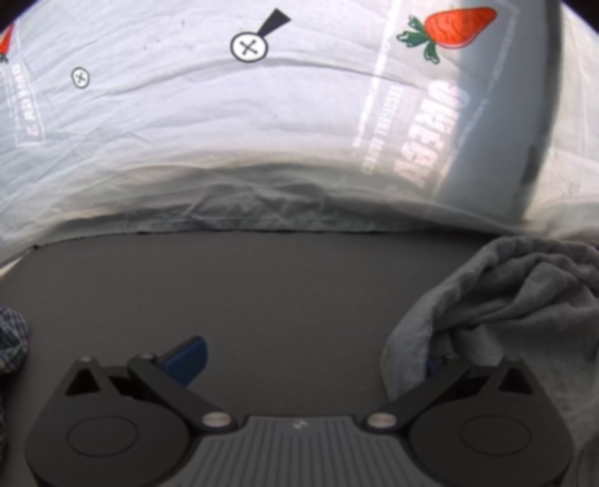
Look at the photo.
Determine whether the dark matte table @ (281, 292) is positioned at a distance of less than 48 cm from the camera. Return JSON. {"result": true}
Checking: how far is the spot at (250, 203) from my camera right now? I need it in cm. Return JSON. {"result_cm": 24.9}
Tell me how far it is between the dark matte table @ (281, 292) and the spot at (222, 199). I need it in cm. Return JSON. {"result_cm": 11.9}
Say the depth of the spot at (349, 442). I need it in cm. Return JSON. {"result_cm": 5.3}
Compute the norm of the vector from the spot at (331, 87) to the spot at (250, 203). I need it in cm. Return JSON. {"result_cm": 12.6}
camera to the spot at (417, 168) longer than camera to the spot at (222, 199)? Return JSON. {"result": false}
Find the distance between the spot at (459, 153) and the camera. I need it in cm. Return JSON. {"result_cm": 18.0}
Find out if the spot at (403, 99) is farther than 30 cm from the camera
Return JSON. {"result": false}
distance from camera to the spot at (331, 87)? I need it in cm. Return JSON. {"result_cm": 17.1}
